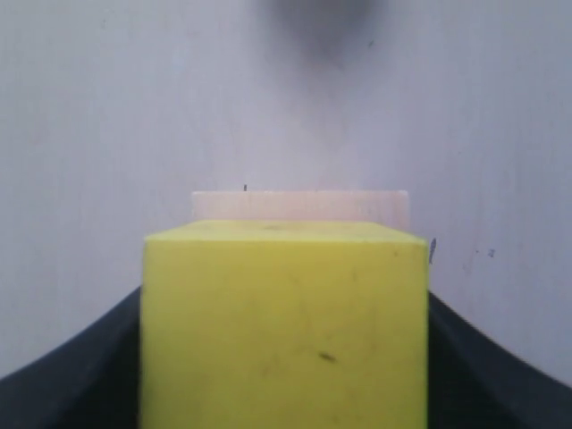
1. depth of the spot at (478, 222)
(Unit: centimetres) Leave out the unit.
24.0
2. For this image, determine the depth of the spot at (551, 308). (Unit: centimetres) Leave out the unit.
24.1
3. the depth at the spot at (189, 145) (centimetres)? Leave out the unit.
23.3
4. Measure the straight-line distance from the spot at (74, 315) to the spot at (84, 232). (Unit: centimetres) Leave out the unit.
4.4
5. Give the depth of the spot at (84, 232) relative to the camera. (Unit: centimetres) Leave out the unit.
23.2
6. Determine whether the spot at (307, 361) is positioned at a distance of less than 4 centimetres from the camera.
No
